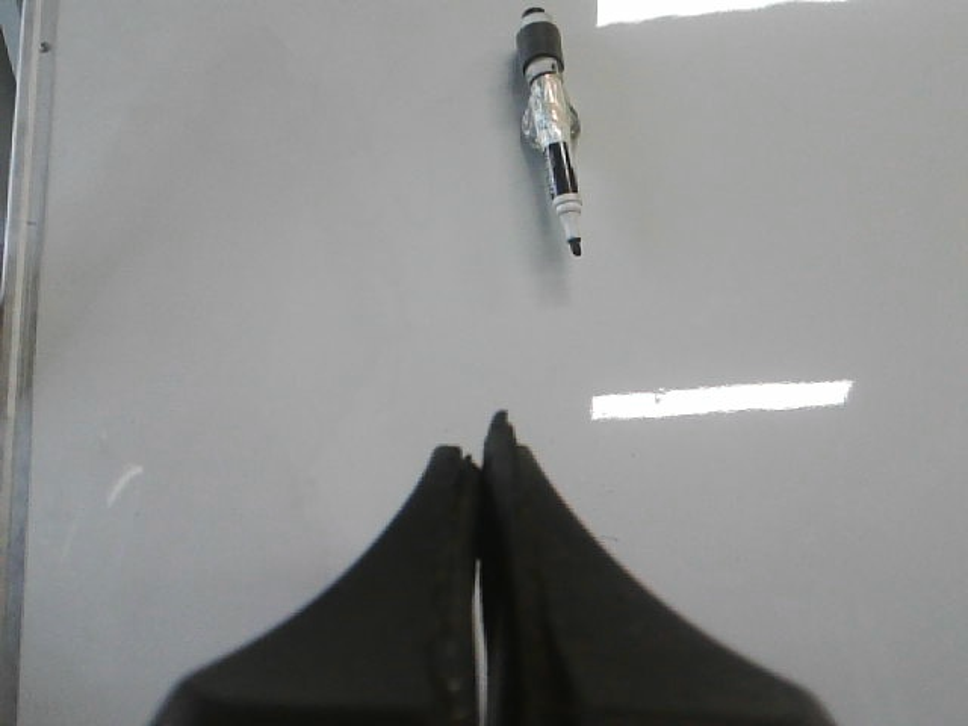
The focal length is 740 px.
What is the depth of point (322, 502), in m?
0.371
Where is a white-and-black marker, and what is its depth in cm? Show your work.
Location: (549, 124)
Opposite edges: (524, 133), (578, 130)
Span in pixels = sqrt((578 - 524)**2 + (133 - 130)**2) = 54 px
Real span ~ 2.8 cm
Depth = focal length * real span / span in pixels = 740 * 2.8 / 54 = 38.4 cm
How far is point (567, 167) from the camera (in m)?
0.369
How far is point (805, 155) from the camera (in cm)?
38.6
